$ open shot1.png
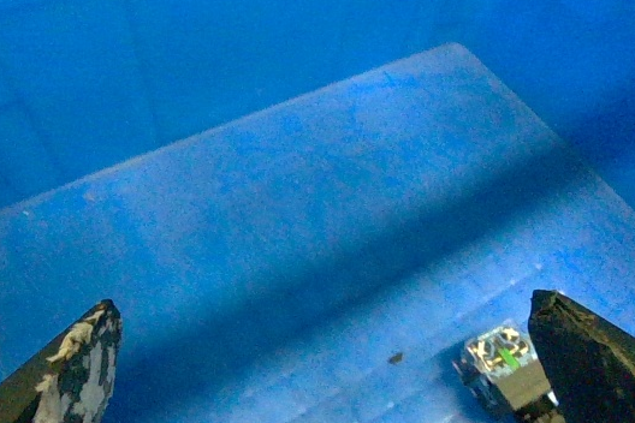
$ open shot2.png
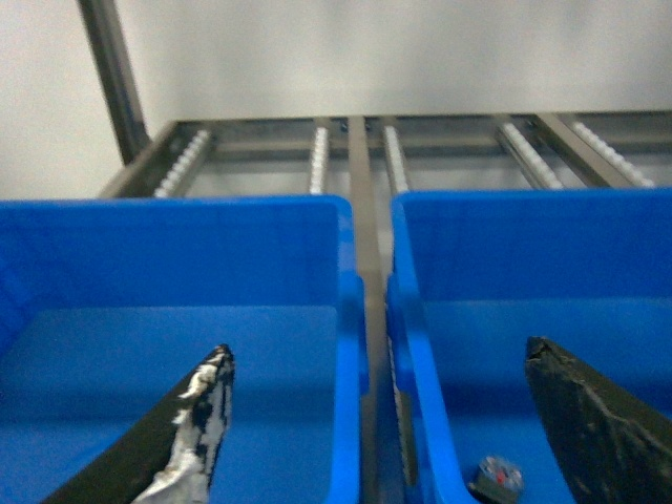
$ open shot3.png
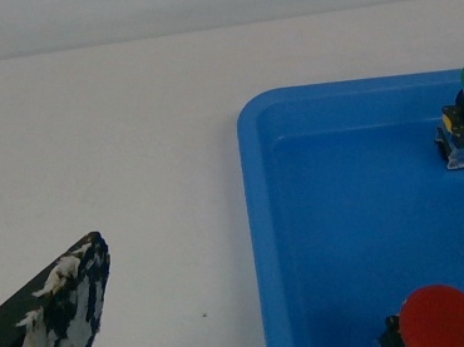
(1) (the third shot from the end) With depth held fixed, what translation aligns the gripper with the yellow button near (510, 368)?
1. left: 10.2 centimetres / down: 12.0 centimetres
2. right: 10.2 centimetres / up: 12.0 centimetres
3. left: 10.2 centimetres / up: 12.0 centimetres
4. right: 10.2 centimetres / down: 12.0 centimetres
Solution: 4. right: 10.2 centimetres / down: 12.0 centimetres
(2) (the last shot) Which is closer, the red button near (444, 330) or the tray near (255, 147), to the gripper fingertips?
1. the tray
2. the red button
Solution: 2. the red button
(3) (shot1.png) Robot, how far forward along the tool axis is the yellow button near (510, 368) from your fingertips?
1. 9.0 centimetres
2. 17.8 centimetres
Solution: 1. 9.0 centimetres
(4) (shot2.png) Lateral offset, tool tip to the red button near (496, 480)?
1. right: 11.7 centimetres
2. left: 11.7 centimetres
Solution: 1. right: 11.7 centimetres
